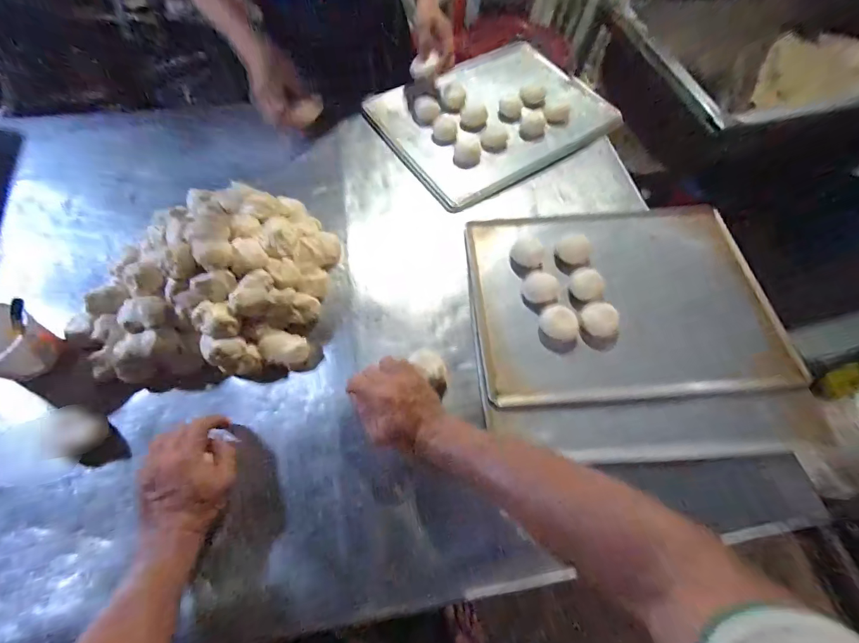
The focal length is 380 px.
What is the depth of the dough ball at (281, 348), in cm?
53.0
